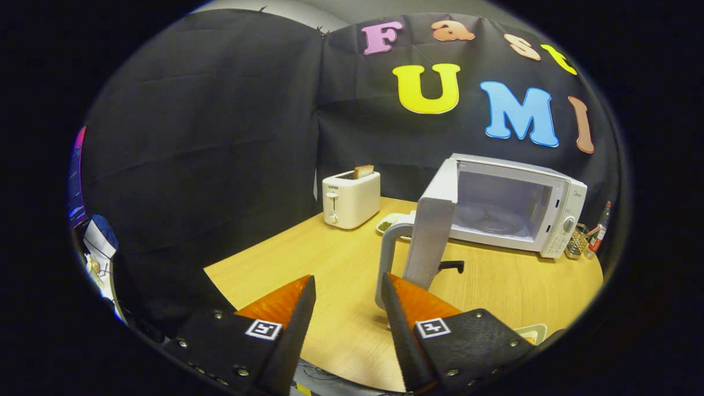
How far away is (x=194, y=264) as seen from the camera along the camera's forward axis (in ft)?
1.708

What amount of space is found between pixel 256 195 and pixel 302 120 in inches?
18.77

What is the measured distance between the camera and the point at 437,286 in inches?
12.03

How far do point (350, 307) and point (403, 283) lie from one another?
215 millimetres

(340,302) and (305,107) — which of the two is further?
(305,107)

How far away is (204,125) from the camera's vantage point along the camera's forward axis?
48.7 cm

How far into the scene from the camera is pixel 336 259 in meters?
0.427

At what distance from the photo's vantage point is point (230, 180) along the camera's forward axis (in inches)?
25.17

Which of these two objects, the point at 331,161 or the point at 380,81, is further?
the point at 331,161

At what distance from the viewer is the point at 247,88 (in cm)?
57.2

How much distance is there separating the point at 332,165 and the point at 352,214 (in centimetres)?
54.9

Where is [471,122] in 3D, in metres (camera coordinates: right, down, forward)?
(0.494, -0.361, 0.622)

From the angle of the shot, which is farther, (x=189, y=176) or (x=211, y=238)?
(x=211, y=238)

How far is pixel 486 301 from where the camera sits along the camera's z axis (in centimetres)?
23.2

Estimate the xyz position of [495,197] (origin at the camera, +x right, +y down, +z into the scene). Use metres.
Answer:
(0.470, -0.005, 0.504)

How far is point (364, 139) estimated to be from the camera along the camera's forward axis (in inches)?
35.11

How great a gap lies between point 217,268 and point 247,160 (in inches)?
19.70

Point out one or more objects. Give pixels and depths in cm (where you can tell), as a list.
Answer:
- microwave door [436, 229]: 12.6 cm
- small plate [387, 225]
